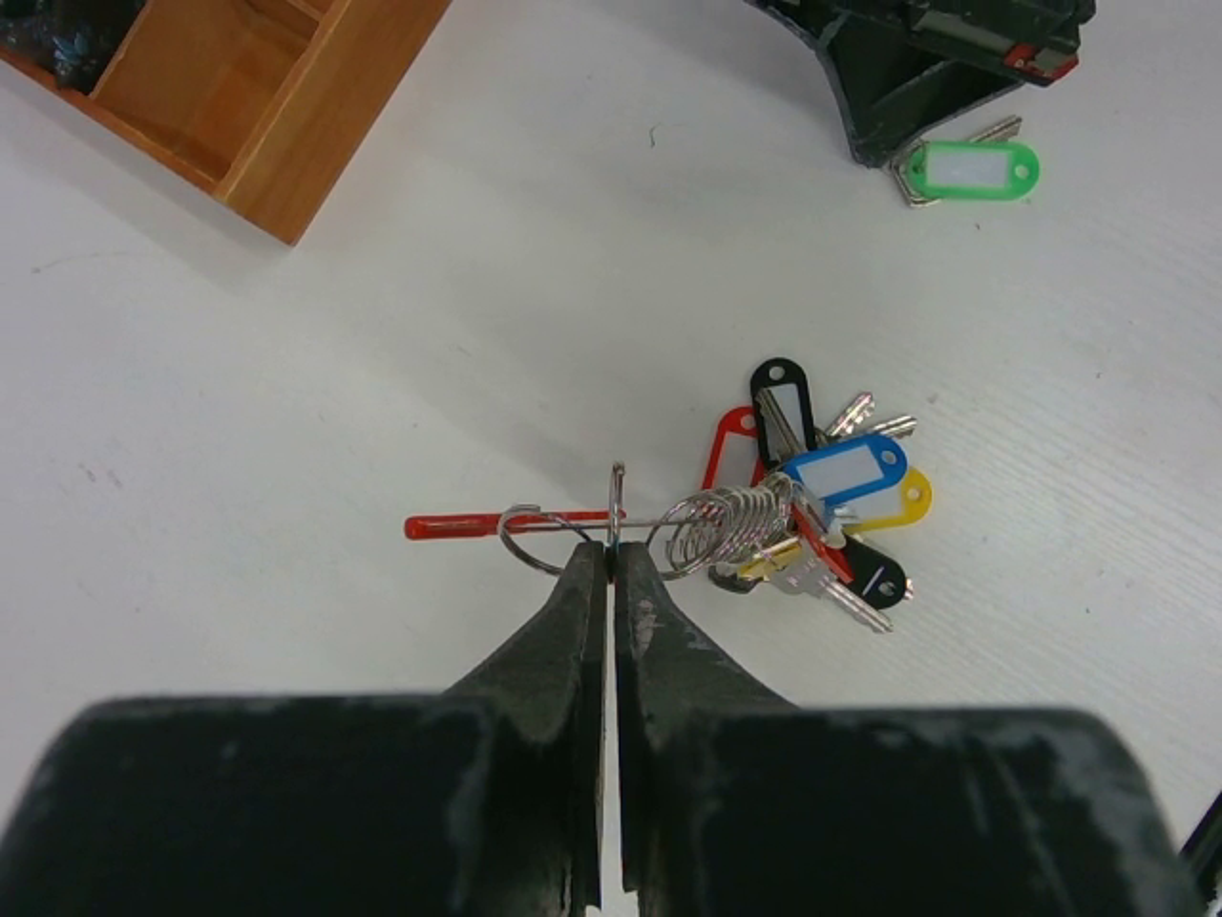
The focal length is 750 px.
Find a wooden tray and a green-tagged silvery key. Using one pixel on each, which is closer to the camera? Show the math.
Wooden tray: at (252, 96), depth ≈ 35.5 cm
Green-tagged silvery key: at (944, 170), depth ≈ 29.0 cm
Compare the depths: 29.0 < 35.5
Closer to the camera: green-tagged silvery key
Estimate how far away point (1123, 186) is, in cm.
27.9
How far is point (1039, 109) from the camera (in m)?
0.287
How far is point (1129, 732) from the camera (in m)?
0.259
